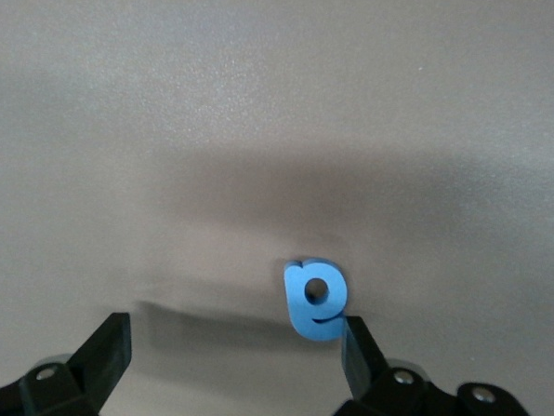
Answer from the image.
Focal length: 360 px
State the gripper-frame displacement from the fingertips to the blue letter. Right: 33 mm / up: 15 mm / back: 18 mm
